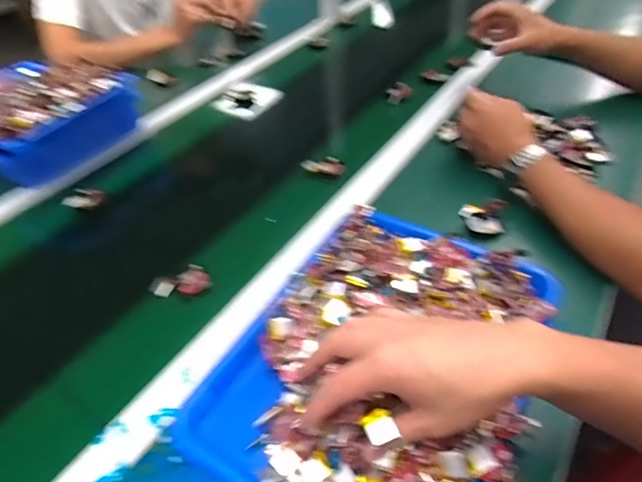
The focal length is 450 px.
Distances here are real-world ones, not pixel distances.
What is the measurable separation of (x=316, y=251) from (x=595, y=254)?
0.304m

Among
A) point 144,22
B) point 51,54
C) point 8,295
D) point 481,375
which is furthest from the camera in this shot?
point 144,22

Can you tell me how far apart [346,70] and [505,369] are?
1105 mm

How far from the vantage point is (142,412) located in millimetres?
410

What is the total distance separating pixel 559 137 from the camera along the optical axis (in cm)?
67.2

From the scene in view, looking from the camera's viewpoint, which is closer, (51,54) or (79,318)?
(79,318)

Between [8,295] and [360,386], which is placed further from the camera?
[8,295]

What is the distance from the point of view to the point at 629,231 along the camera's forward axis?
0.453m

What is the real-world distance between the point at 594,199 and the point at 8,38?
8.680ft

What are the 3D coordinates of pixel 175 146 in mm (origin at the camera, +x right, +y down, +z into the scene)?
(-260, -169, 806)

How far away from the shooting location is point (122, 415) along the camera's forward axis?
16.05 inches

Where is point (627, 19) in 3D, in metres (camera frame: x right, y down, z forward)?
(1.244, -0.898, 1.827)

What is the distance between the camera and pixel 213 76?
100.8cm

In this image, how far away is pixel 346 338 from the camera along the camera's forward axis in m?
0.331

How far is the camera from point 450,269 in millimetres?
493

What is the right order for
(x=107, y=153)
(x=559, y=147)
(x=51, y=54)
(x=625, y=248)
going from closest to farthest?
(x=625, y=248) < (x=559, y=147) < (x=107, y=153) < (x=51, y=54)

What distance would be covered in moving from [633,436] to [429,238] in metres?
0.259

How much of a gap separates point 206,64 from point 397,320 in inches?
34.31

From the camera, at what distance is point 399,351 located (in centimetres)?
29.8

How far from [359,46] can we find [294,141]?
1.063 feet

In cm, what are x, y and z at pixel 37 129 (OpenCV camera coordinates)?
(-39.5, -15.6, 62.8)

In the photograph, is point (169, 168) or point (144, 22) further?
point (144, 22)

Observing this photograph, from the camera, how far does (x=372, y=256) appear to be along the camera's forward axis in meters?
0.480
